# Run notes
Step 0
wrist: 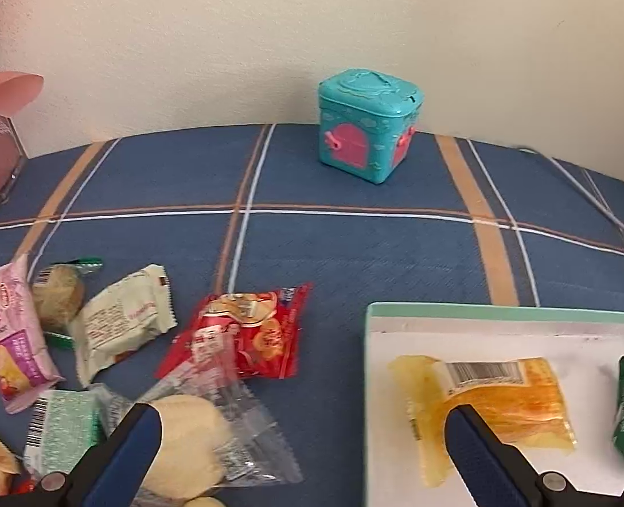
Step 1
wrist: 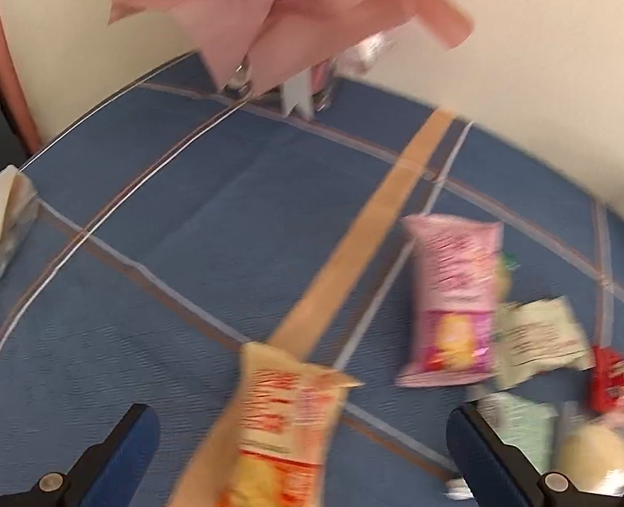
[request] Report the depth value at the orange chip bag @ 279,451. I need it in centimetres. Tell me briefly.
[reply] Somewhere near 14.3 cm.
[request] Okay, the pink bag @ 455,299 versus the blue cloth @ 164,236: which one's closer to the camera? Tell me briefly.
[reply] The pink bag is closer to the camera.
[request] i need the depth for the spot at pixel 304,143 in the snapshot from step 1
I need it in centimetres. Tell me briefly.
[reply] Roughly 33.2 cm from the viewpoint.
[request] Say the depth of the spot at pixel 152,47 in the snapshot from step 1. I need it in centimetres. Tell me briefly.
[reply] About 48.7 cm from the camera.
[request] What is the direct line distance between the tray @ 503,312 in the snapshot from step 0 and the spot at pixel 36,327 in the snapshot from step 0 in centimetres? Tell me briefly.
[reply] The distance is about 31.0 cm.
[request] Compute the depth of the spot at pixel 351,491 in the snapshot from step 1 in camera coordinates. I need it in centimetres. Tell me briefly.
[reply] Estimated at 15.9 cm.
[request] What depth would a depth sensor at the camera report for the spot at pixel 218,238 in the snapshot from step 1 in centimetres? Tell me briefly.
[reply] The depth is 25.6 cm.
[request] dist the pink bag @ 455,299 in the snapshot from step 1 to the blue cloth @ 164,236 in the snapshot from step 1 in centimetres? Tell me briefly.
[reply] Roughly 21.0 cm.
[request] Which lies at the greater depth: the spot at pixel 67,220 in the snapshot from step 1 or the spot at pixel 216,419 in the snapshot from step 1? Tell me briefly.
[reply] The spot at pixel 67,220 in the snapshot from step 1 is farther.
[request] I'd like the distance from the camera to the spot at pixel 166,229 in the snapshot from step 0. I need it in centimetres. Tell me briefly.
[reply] I'd estimate 27.3 cm.
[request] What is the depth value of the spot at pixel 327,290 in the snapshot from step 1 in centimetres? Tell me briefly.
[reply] Estimated at 23.5 cm.
